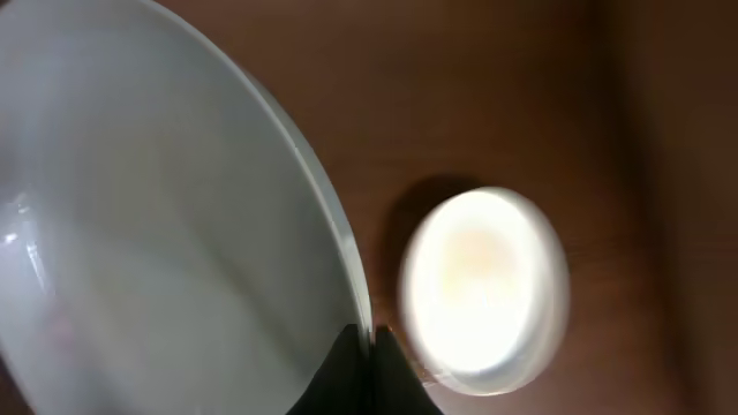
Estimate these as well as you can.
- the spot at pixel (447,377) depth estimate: 32.4 centimetres
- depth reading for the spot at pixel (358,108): 35.0 centimetres
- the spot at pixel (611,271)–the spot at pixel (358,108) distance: 37.5 centimetres
